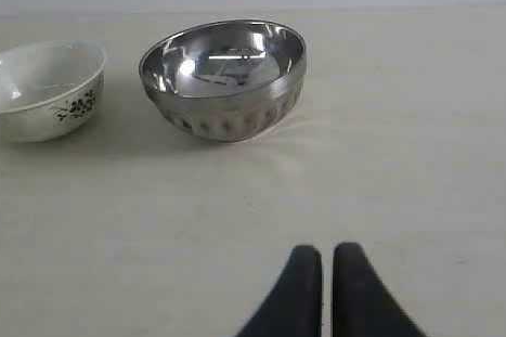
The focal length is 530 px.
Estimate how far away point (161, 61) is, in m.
0.46
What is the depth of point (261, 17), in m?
0.67
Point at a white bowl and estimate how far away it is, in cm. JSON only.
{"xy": [42, 86], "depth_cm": 52.3}
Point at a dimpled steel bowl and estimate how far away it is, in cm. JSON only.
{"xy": [225, 79], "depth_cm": 47.5}
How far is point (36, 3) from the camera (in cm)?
71.8
